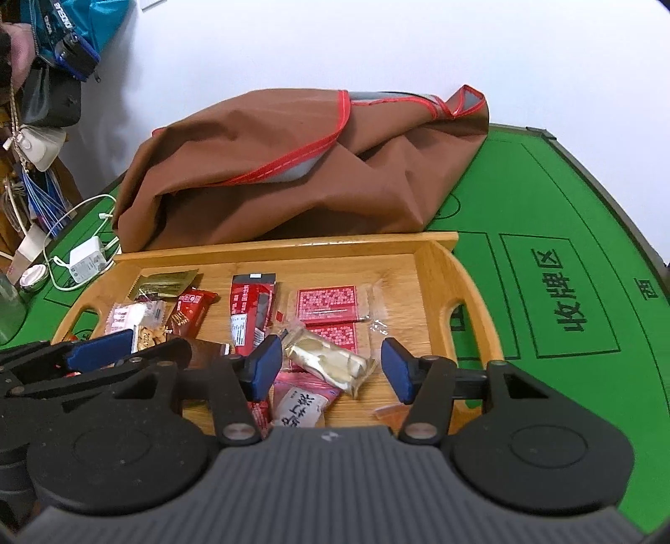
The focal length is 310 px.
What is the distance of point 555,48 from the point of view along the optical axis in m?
0.412

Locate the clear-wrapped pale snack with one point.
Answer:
[331,362]

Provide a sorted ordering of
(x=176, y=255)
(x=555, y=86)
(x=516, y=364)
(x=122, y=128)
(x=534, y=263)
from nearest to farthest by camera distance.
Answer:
1. (x=516, y=364)
2. (x=534, y=263)
3. (x=176, y=255)
4. (x=555, y=86)
5. (x=122, y=128)

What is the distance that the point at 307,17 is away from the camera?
1.641ft

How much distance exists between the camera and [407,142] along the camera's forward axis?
332mm

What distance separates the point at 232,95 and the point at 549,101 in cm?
74.4

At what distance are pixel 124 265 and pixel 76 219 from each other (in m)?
0.351

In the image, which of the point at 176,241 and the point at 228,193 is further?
the point at 176,241

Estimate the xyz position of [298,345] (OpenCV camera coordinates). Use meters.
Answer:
(-0.020, 0.050, 0.196)

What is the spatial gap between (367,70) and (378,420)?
0.646 m

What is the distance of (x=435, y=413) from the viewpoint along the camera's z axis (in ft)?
0.209

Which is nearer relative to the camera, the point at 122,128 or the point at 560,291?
the point at 560,291

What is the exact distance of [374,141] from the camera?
1.040 ft

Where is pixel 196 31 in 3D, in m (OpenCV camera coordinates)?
(-0.317, -0.560, 0.533)

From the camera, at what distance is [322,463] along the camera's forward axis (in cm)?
4.8

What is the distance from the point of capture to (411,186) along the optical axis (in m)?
0.287

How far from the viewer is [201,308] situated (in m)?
0.245

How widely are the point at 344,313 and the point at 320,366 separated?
58 mm
